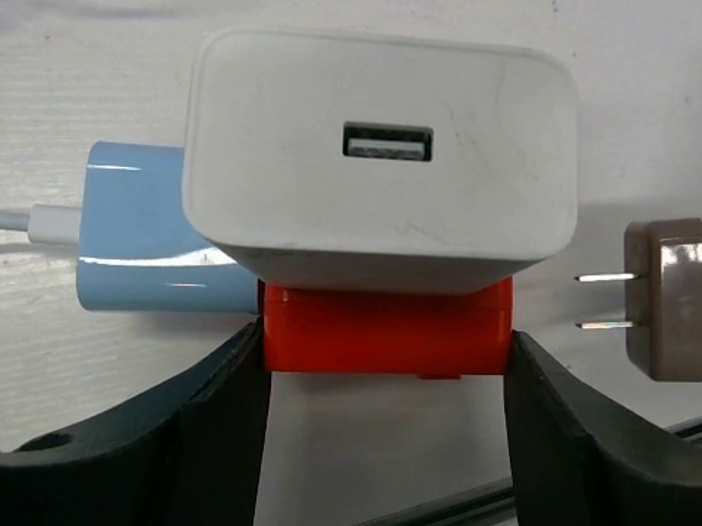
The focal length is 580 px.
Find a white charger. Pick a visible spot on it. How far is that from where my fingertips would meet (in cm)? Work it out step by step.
Where the fingertips would meet: at (394, 341), depth ≈ 14.9 cm
White charger: at (358, 163), depth ≈ 7.8 cm
Forward = object depth - fingertip depth = 7.8 - 14.9 = -7.1 cm
Right of the fingertips ≈ -0.2 cm
Down from the fingertips ≈ -3.3 cm
Distance = sqrt(forward^2 + right^2 + down^2) = sqrt((-7.1)^2 + (-0.2)^2 + (-3.3)^2) = 7.8 cm
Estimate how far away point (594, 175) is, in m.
0.236
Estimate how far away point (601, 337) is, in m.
0.228
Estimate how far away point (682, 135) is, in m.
0.256
